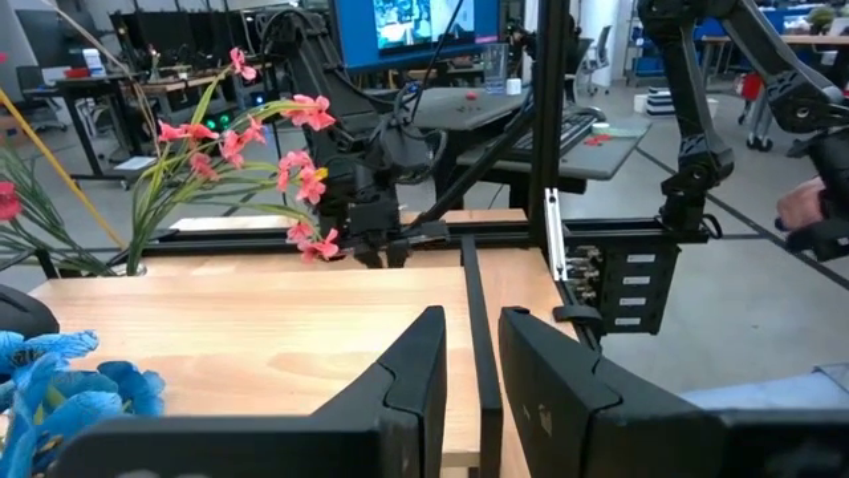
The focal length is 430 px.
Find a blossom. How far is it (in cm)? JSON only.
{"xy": [9, 201], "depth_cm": 37.7}
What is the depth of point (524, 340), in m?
0.084
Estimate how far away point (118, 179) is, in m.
3.983
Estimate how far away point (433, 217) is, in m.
0.734
